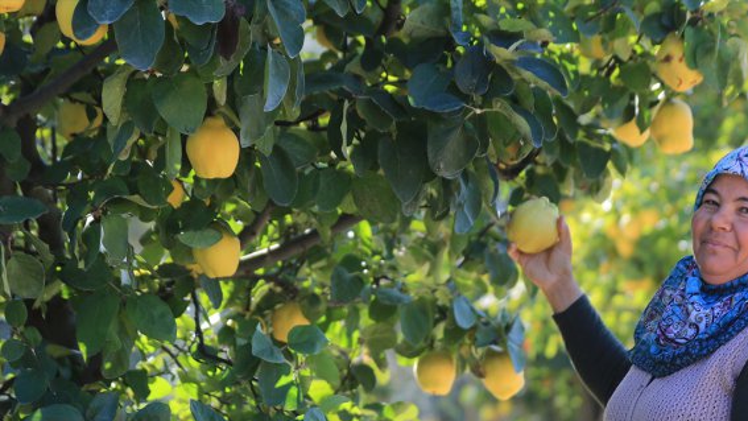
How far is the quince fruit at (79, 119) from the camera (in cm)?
491.7
